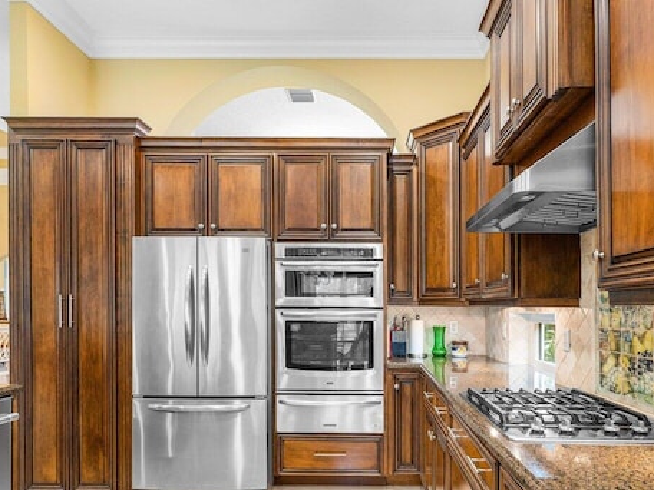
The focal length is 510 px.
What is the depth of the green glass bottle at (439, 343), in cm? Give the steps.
Endpoints: (439, 325), (439, 357)
True size ≈ 24.9 cm
Size in pixels = 357 - 325 = 32 px
Depth = focal length * true size / size in pixels = 510 * 24.9 / 32 = 396.8 cm
